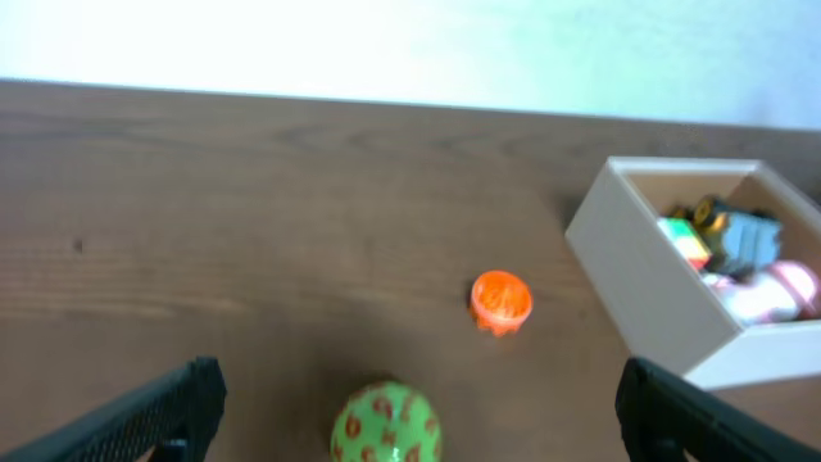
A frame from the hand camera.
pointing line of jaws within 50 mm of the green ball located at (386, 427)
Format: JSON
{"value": false}
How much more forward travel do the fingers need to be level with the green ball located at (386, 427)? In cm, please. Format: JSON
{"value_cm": 8.5}
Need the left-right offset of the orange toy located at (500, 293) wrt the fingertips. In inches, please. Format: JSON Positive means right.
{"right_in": 2.9}
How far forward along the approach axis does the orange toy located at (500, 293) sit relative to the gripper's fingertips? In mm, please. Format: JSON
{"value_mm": 228}
